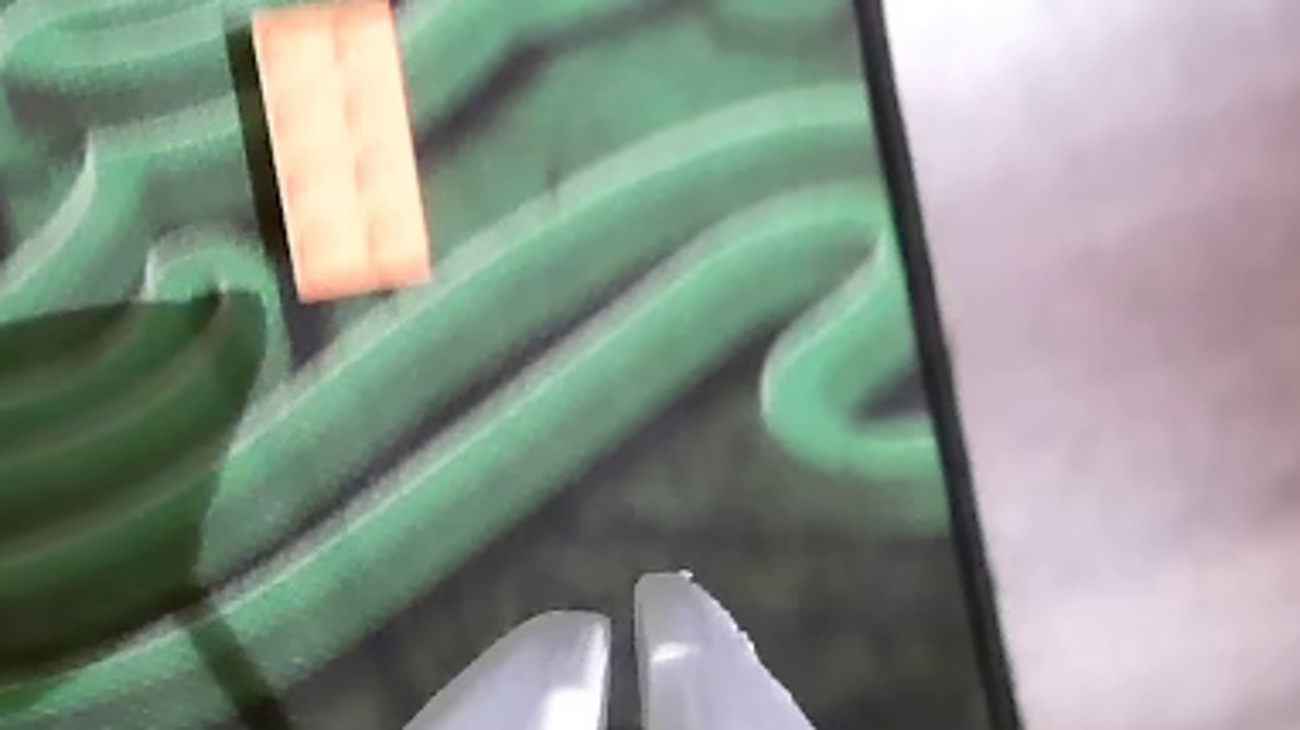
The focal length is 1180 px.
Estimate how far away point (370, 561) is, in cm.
16.5
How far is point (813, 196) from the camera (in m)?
0.16
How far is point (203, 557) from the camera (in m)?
0.16
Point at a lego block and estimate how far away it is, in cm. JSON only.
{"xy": [346, 148], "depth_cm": 14.5}
